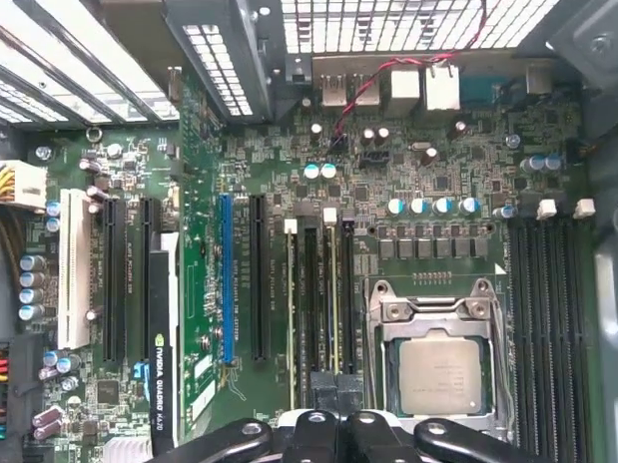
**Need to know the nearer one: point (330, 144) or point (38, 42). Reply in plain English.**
It's point (38, 42).

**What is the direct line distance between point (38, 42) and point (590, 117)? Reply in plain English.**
Around 26.7 centimetres, point to point.

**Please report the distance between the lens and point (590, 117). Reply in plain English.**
I'd say 21.9 centimetres.

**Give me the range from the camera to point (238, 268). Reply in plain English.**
22.3 centimetres.

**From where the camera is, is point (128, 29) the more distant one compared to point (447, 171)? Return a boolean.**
False

